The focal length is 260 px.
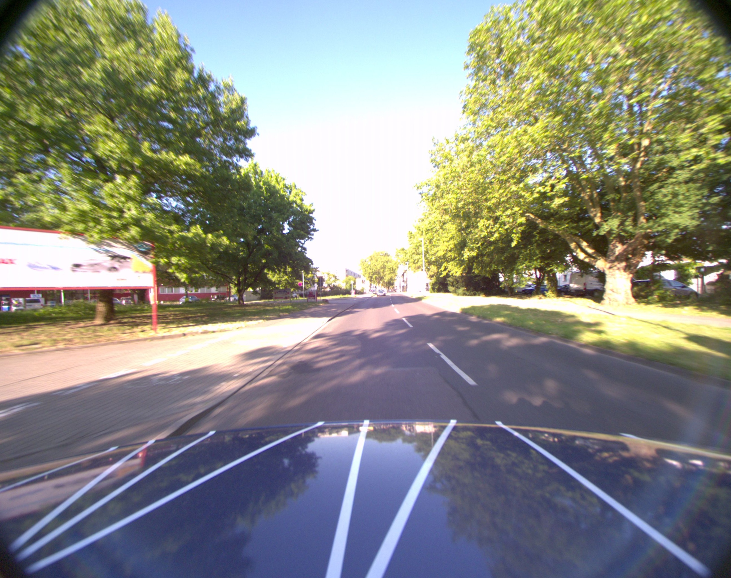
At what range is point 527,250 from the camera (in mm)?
22958

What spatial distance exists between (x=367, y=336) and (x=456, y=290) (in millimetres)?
34059

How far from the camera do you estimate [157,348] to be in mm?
7581

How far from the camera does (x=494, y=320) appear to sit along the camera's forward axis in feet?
36.7

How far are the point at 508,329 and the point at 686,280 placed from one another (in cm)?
3682

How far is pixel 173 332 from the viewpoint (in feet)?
31.5

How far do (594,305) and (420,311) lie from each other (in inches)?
424

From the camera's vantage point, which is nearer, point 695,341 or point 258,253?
point 695,341

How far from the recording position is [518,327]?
367 inches

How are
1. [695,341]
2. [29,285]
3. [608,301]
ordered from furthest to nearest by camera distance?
[608,301] → [29,285] → [695,341]

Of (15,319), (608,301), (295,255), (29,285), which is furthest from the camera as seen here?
(295,255)

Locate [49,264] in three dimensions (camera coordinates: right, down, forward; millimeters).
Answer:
(-8807, -762, 7117)

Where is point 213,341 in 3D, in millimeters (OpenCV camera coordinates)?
(-5081, 1655, 8511)

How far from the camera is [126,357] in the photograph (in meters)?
6.74

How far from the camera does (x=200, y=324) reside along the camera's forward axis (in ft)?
38.5

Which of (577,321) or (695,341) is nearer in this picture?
(695,341)

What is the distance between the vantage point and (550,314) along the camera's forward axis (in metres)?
11.3

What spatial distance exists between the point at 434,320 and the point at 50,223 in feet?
42.2

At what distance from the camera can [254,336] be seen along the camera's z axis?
9556mm

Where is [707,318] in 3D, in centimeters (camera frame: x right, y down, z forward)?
(1305, 101, 985)

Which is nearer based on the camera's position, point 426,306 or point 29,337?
point 29,337

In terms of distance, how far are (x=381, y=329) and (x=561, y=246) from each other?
18.9 meters

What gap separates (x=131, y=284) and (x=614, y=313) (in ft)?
64.0
